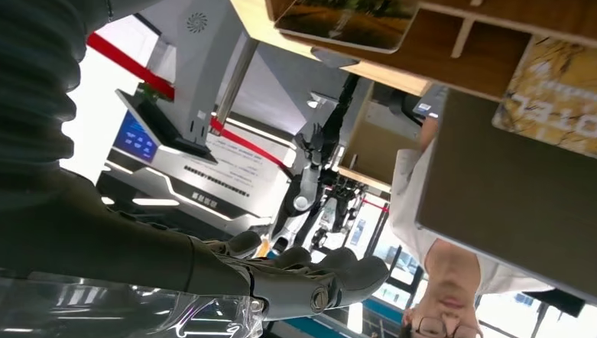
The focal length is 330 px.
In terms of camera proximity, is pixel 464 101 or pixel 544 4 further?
pixel 464 101

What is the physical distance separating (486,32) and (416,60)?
39 millimetres

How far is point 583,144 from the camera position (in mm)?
147

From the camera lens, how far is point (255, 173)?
762.3 centimetres

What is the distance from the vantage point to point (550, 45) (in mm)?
146

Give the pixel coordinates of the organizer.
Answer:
(462,39)

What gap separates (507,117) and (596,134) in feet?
0.115

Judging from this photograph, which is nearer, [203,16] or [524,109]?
[524,109]

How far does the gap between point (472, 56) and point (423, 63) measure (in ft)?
0.080

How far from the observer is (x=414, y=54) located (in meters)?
0.179

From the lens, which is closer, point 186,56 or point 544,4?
point 544,4

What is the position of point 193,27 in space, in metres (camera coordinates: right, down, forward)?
(-0.445, -0.599, 1.398)

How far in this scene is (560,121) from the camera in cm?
14.8

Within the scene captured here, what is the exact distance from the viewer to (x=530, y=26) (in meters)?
0.136

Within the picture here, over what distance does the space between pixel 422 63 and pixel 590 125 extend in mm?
79

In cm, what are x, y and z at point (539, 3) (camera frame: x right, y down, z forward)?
(10.0, -6.9, 13.7)

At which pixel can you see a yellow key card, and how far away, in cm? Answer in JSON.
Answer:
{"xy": [577, 100], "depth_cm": 14.5}

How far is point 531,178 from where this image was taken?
0.764ft

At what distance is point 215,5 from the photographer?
1397 millimetres
